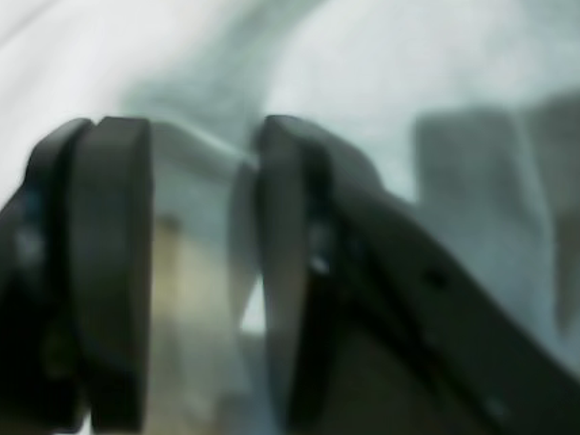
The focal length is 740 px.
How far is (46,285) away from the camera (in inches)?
3.26

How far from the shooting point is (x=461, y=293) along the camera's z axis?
0.261 feet

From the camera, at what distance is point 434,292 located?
79 millimetres

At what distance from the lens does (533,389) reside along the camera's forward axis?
6.7 centimetres
